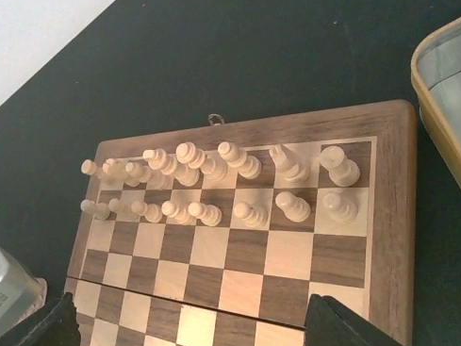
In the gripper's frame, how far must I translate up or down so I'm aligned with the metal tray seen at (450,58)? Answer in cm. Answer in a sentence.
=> In the gripper frame, the vertical correction needed to align with the metal tray seen at (450,58) is 4.8 cm up.
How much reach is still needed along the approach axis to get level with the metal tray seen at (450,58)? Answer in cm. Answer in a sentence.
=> Along where the gripper points, the separation between its tips and the metal tray seen at (450,58) is 15.2 cm.
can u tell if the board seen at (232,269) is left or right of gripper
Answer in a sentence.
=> To reach the board seen at (232,269), the hand has to go right.
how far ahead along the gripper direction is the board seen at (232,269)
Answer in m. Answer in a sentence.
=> The remaining forward travel before the fingers are even with the board seen at (232,269) is 0.137 m.
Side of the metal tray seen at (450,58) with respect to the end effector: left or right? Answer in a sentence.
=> From the hand's current position, the metal tray seen at (450,58) is to the right.
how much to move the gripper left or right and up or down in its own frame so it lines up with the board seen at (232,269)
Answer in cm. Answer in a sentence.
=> The in-plane displacement from the gripper axis to the board seen at (232,269) amounts to 3.1 cm right and 9.1 cm down.
